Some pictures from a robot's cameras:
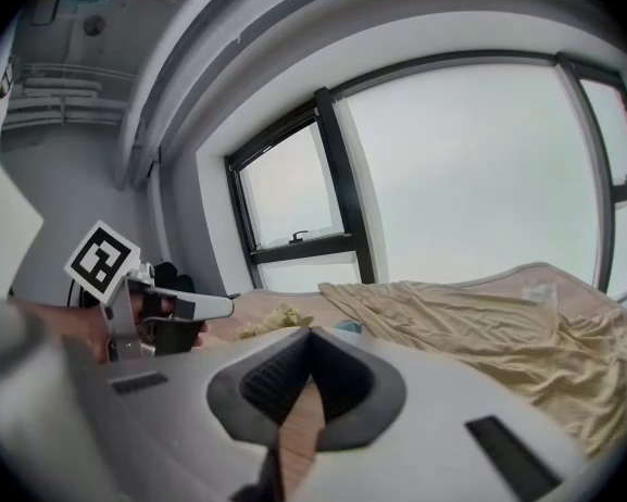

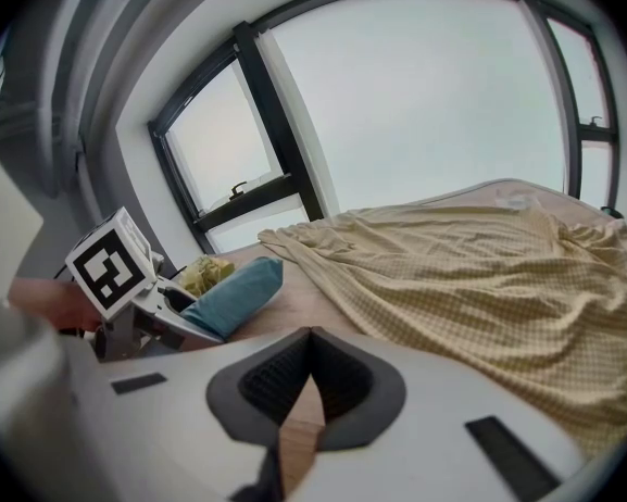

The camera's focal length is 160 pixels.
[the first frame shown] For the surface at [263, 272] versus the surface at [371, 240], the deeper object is the surface at [263, 272].
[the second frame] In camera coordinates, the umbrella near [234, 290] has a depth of 19.7 cm.
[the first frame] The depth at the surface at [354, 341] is 8.4 cm.
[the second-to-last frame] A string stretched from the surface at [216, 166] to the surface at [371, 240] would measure 126.9 cm.
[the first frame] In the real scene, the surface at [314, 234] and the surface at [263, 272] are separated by 57.6 cm, point to point.
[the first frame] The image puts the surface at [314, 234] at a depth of 107.3 cm.
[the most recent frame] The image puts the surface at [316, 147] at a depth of 69.6 cm.
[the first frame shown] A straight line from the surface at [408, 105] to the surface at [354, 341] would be 108.7 cm long.
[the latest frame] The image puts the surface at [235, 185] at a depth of 90.4 cm.
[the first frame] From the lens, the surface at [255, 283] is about 129.4 cm away.
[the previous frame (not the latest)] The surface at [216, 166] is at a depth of 110.2 cm.
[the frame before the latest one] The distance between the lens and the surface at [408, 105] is 62.2 cm.
